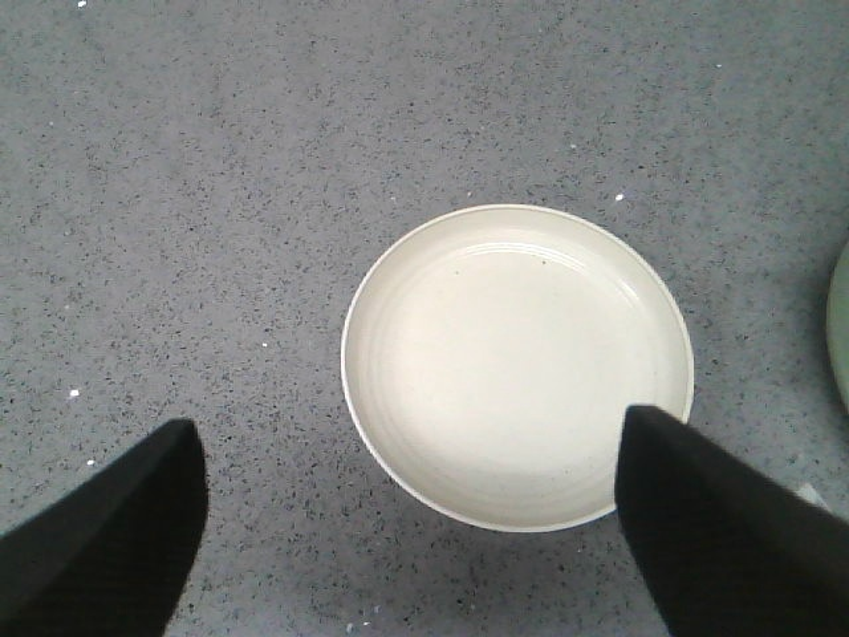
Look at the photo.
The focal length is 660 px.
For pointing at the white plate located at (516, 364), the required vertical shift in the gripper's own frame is down.
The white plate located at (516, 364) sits 26.8 centimetres from the gripper's fingertips.
